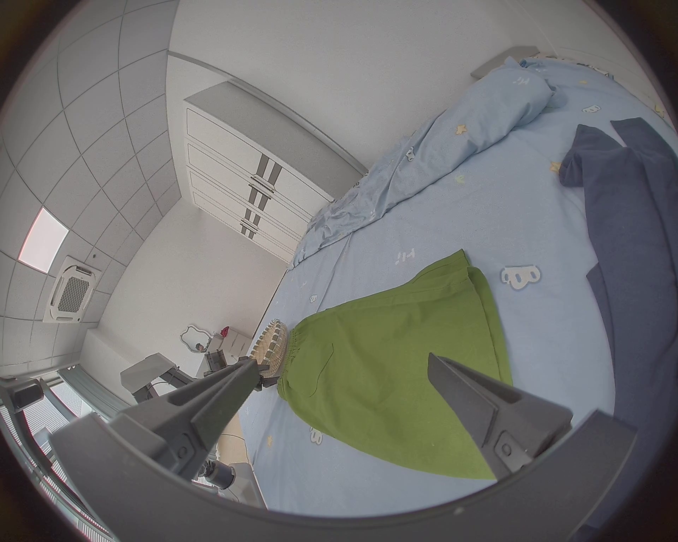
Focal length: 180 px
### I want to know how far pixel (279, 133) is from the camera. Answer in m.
About 1.194 metres

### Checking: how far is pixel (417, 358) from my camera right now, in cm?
About 22.3 centimetres

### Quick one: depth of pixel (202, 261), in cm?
About 291.7 centimetres

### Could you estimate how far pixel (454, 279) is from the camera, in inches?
About 7.9 inches

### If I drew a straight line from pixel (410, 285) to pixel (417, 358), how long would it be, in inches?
About 4.3 inches

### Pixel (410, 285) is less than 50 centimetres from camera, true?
Yes

